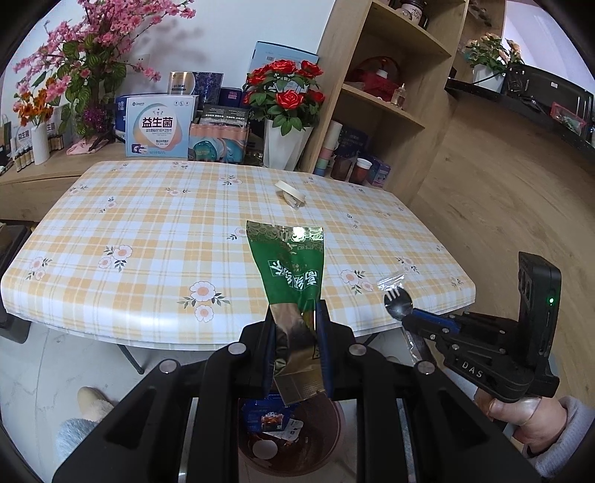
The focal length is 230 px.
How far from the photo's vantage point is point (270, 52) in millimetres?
680

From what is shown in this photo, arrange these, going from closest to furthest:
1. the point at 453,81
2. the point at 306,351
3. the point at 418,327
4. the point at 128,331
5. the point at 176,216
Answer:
the point at 306,351
the point at 418,327
the point at 128,331
the point at 176,216
the point at 453,81

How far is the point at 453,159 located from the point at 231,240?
0.911 metres

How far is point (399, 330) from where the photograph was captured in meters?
0.977

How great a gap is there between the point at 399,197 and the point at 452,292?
0.579 metres

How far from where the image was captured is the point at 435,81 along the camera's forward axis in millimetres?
629

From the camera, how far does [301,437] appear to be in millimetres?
489

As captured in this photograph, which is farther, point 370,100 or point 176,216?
point 370,100

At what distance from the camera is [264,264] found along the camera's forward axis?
0.114m

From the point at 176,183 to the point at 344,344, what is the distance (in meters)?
0.591

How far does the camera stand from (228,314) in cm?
30.1

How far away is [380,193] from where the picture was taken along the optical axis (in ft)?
2.914

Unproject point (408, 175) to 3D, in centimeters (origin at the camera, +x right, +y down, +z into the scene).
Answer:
(49.0, -31.2, 88.0)

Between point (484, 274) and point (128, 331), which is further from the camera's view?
point (484, 274)

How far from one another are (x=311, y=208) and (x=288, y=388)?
0.525 m

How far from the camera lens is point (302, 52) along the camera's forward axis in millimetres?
696

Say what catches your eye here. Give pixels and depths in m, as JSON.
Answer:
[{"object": "checked table", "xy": [148, 237], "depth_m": 0.361}, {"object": "green foil packet", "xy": [294, 267], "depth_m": 0.120}, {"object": "brown bin", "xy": [327, 427], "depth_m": 0.440}]

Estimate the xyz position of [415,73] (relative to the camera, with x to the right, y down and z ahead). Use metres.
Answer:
(0.550, -0.803, 0.716)
